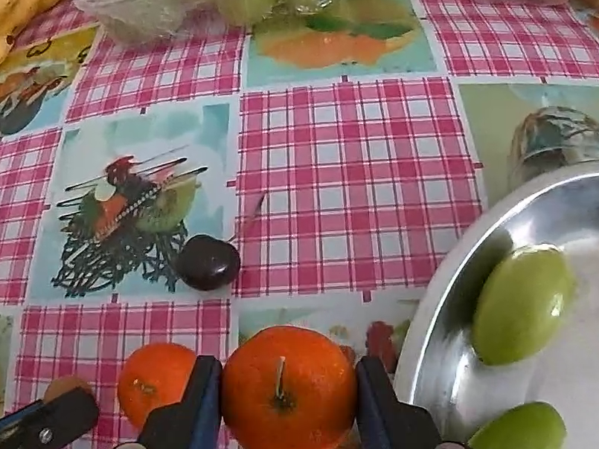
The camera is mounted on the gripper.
### To be at the dark cherry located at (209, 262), must the orange located at (287, 397) go farther from the camera or closer to it?
[A] closer [B] farther
[B]

### Would you say the dark cherry is narrower than 2 inches?
[A] No [B] Yes
[B]

### Quick one: in the image, is the dark cherry down or up from the orange located at (287, 397)?
[A] up [B] down
[A]

### Considering only horizontal position, should the dark cherry be moved right or left to be centred in the frame?
[A] right [B] left
[A]

